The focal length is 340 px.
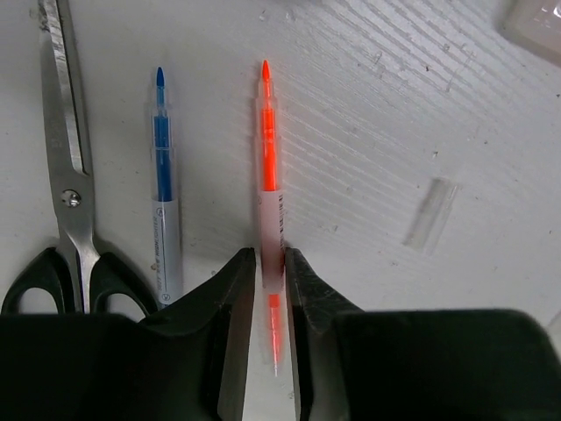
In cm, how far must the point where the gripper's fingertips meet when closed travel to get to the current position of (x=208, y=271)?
2.9

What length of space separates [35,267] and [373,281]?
0.481ft

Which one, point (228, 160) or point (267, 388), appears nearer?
point (228, 160)

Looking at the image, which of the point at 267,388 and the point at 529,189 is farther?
the point at 267,388

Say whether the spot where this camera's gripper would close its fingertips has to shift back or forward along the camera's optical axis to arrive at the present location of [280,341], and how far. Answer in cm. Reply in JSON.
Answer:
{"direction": "forward", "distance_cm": 2.2}

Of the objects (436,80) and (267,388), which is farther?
(267,388)

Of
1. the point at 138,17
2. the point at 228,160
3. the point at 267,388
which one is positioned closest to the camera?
the point at 138,17

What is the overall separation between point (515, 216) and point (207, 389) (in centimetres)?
15.2

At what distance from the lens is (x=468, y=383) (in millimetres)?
30

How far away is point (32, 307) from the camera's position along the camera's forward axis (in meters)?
0.15

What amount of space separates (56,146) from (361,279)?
0.14 metres

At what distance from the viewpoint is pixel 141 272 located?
150mm

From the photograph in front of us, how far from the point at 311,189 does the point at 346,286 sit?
0.174 ft

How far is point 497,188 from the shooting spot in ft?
0.48

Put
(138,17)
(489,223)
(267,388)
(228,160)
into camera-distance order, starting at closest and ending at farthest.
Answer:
1. (138,17)
2. (228,160)
3. (489,223)
4. (267,388)

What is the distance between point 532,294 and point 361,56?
0.15 meters

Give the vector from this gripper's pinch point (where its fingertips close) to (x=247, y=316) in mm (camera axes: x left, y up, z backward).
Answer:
(6, -18, 33)

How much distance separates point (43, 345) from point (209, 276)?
122mm

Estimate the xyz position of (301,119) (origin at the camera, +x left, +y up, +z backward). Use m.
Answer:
(-0.007, 0.036, -0.127)

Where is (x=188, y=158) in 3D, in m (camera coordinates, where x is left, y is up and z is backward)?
(0.036, 0.022, -0.130)

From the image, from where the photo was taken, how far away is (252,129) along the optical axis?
0.13m

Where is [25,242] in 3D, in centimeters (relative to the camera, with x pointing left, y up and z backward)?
(10.5, -1.1, -13.9)

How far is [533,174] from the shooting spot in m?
0.14

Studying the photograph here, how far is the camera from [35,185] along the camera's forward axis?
0.425ft

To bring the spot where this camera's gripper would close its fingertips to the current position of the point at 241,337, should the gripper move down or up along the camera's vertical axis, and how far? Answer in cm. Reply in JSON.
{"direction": "down", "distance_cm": 2.0}

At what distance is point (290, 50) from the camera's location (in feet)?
0.38

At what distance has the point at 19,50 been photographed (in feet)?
0.36
